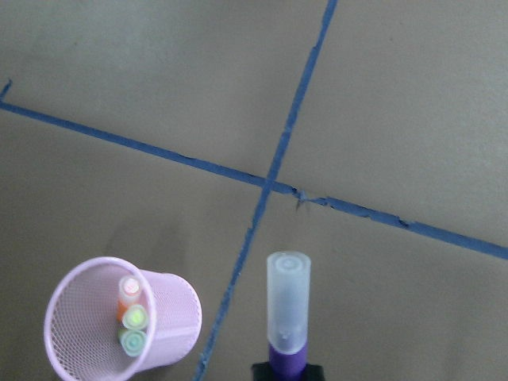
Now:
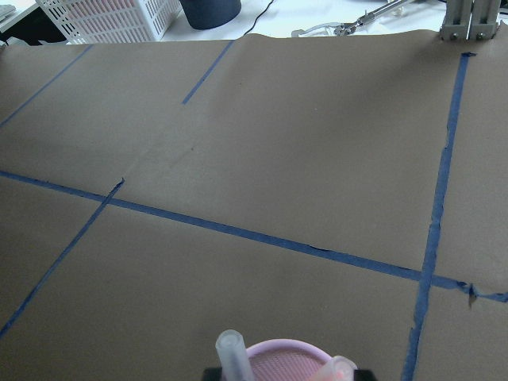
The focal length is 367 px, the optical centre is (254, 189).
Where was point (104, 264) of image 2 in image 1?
[0, 173]
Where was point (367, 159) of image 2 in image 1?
[241, 59]
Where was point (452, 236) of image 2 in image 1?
[298, 145]
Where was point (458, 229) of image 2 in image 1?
[304, 138]
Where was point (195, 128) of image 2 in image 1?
[78, 16]
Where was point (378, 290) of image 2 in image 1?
[228, 195]
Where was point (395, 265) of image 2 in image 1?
[246, 172]
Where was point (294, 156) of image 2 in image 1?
[174, 55]
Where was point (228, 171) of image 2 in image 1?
[109, 72]
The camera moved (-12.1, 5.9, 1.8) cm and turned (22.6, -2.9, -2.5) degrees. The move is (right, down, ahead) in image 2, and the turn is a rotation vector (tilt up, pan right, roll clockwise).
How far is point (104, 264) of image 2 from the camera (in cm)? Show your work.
In image 1: (0, 173)
Lens distortion: small
Corrected for the turn = (0, 173) rotated by (-22.6, 2.9, 2.5) degrees = (11, 310)
Disparity in x = 11 − 104 = -93 px
Pixels from centre = 11 − 254 = -243 px
Depth = (focal length × move right − pixels from centre × move ahead) ÷ disparity = (367 × (-12.1) − (-243) × 1.8) ÷ (-93) = (-4440.7 − (-437.4)) ÷ (-93) = -4003.3 ÷ (-93) = 43.0 cm
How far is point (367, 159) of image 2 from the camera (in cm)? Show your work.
In image 1: (241, 59)
Lens distortion: small
Corrected for the turn = (241, 59) rotated by (-22.6, 2.9, 2.5) degrees = (262, 209)
Disparity in x = 262 − 367 = -105 px
Pixels from centre = 262 − 254 = 8 px
Depth = (focal length × move right − pixels from centre × move ahead) ÷ disparity = (367 × (-12.1) − 8 × 1.8) ÷ (-105) = (-4440.7 − 14.4) ÷ (-105) = -4455.1 ÷ (-105) = 42.4 cm
